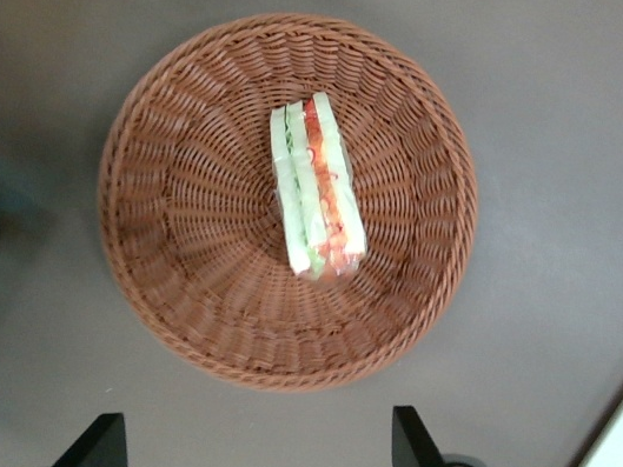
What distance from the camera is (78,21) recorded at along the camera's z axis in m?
0.387

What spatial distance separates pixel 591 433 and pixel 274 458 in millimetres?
321

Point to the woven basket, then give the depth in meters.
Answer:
[183,261], 0.403 meters

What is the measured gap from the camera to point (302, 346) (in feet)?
1.305

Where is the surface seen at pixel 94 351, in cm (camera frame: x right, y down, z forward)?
(-20.3, 11.0, 42.8)

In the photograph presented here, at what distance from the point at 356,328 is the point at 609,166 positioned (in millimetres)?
271

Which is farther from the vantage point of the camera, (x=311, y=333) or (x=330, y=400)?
(x=330, y=400)

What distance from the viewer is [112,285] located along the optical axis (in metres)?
0.418

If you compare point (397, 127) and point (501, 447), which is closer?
point (397, 127)

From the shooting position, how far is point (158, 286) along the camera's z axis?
1.254 feet

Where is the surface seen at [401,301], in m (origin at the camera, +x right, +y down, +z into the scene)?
(0.077, 0.059, 0.386)

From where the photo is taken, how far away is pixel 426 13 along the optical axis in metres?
0.384

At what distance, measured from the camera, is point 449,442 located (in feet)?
1.451

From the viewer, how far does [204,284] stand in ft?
1.328

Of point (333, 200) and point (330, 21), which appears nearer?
point (333, 200)

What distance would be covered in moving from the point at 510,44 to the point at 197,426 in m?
0.450

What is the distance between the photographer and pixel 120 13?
0.386 meters

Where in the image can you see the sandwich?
(317, 185)

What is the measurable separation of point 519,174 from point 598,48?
0.123m
